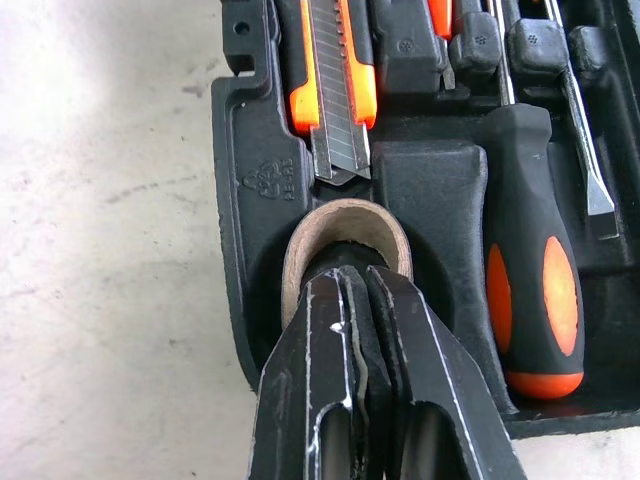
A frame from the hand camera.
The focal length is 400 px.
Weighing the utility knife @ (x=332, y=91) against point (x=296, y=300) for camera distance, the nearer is point (x=296, y=300).
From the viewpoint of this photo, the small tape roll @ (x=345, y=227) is ten centimetres away.
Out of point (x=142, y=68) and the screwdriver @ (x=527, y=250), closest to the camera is the screwdriver @ (x=527, y=250).
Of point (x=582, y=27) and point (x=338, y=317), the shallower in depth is point (x=338, y=317).
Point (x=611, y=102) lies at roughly twelve centimetres from the camera.
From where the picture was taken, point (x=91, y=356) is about twelve centimetres away.
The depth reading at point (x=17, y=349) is twelve centimetres.
